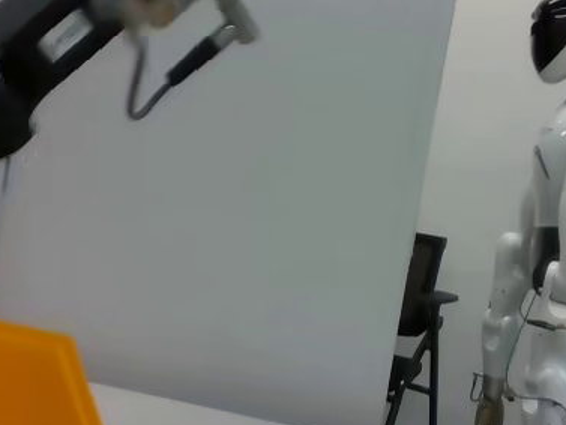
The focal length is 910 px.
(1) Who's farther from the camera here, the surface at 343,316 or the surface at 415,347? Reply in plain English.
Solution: Of the pair the surface at 343,316 and the surface at 415,347, the one farther out is the surface at 415,347.
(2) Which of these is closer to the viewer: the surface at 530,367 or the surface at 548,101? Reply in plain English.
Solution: Of the surface at 548,101 and the surface at 530,367, the one nearer the lens is the surface at 530,367.
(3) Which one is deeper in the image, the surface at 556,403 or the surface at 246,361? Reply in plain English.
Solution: Of the surface at 246,361 and the surface at 556,403, the one with the larger depth is the surface at 556,403.
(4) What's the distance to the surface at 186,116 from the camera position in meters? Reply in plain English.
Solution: The distance between the camera and the surface at 186,116 comes out to 0.86 metres.
